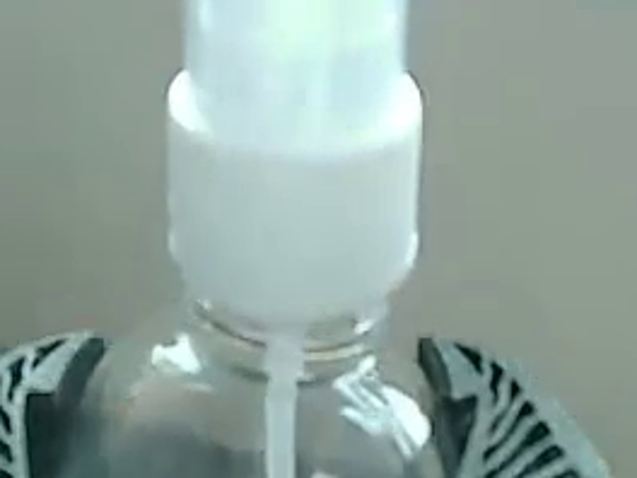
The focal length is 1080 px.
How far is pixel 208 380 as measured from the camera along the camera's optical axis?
109 millimetres

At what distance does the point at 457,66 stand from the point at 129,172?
0.116 m

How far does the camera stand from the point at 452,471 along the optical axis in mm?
109

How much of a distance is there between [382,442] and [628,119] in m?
0.253

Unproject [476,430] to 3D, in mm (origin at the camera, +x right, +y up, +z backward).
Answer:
(15, -18, -107)

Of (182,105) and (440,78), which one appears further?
(440,78)

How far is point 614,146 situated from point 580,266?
1.80 inches

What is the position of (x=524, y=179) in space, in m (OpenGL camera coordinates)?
(0.067, 0.019, -0.353)

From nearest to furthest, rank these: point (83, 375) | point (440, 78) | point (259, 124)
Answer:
point (259, 124)
point (83, 375)
point (440, 78)

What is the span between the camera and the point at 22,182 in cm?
37.2

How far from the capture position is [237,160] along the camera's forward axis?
0.095m

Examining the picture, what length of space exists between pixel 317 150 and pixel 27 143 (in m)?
0.289

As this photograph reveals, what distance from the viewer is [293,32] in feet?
0.293

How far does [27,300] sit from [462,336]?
157 millimetres

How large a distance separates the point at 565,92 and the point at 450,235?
6.3cm

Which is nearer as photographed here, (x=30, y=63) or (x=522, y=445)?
(x=522, y=445)

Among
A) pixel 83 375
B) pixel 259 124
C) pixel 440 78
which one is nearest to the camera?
pixel 259 124

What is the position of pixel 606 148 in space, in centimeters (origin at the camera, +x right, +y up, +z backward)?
(9.1, 2.9, -34.4)

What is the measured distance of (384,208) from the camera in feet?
0.325

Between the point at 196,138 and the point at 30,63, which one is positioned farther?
the point at 30,63

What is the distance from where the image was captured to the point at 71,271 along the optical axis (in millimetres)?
389

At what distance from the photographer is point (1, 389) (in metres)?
0.111

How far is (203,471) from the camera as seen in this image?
0.108 m
